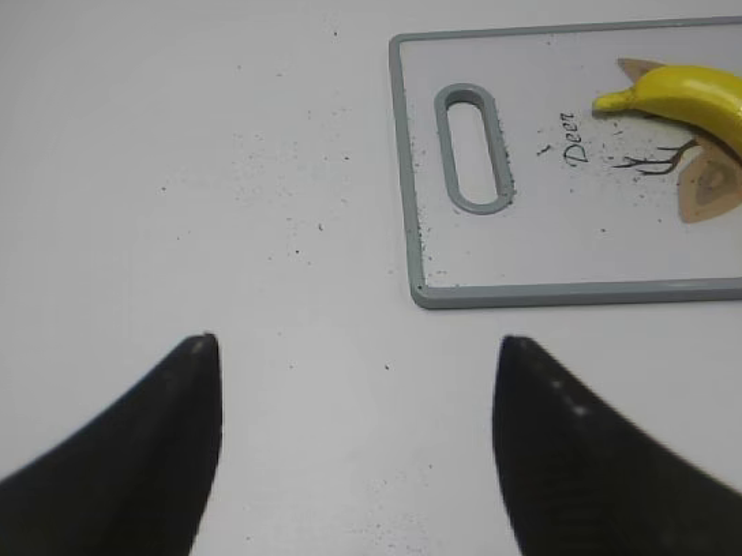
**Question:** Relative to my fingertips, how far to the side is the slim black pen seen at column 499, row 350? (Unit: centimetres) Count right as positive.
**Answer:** Not found.

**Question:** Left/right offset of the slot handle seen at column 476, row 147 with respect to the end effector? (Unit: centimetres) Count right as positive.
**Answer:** 8.2

